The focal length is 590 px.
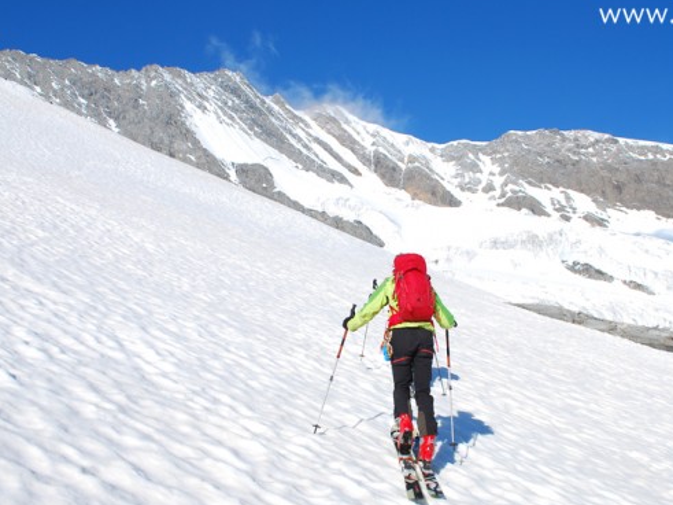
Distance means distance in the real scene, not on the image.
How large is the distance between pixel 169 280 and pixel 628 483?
9.60 metres

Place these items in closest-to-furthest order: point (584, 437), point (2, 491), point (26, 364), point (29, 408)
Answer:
point (2, 491)
point (29, 408)
point (26, 364)
point (584, 437)

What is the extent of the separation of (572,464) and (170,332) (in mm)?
6193

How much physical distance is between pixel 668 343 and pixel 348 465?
2253 centimetres

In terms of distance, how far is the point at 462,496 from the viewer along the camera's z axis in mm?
6011

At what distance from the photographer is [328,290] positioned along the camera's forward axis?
18.4m

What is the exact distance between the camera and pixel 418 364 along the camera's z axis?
20.7 ft

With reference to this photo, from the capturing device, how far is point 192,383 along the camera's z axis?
7201 millimetres

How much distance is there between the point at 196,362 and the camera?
804cm

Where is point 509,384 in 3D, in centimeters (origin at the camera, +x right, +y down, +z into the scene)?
(362, 277, 1204)

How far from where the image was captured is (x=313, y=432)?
22.0 ft

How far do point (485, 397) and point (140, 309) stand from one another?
247 inches

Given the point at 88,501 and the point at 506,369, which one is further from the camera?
the point at 506,369

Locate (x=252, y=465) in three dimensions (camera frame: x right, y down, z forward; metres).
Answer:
(-0.76, 1.95, 5.38)

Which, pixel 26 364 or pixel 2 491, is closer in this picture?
pixel 2 491

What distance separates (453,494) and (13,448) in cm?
404

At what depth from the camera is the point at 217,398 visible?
694cm

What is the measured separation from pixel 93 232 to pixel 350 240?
67.9 ft

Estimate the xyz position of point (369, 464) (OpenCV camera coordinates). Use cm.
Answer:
(36, 226, 620)

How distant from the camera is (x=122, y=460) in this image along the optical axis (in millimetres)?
4729

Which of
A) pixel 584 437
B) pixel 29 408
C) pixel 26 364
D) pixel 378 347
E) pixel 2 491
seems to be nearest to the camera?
pixel 2 491

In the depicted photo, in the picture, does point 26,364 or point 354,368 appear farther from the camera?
point 354,368

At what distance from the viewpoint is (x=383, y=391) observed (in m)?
9.39
